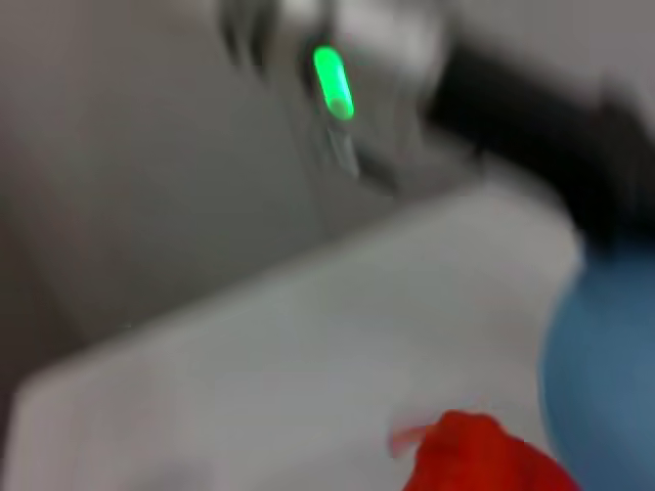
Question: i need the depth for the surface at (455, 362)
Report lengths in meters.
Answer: Maybe 0.449m.

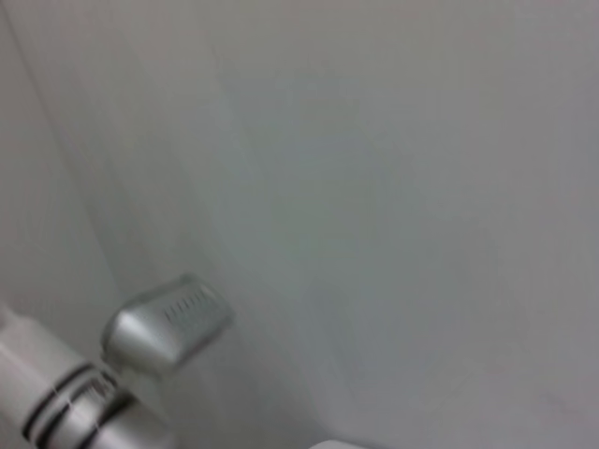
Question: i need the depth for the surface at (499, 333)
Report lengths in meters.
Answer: Maybe 0.476m.

